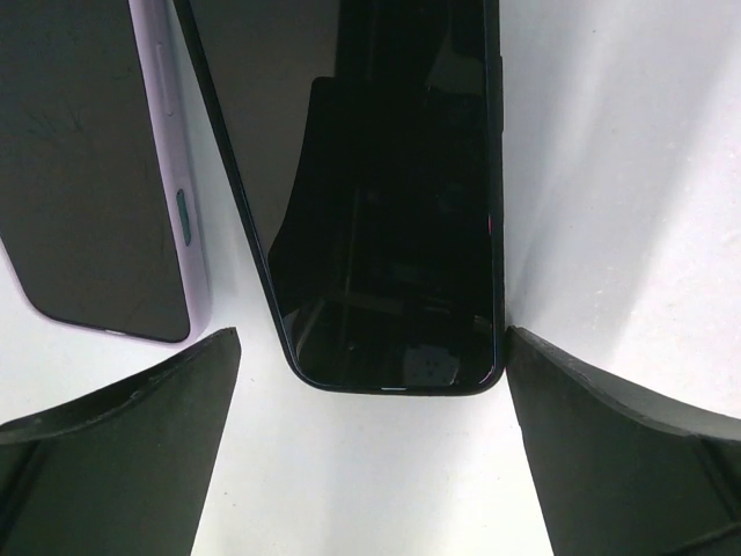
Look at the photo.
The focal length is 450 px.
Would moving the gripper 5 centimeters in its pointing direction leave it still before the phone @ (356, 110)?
No.
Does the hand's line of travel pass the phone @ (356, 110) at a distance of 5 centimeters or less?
No.
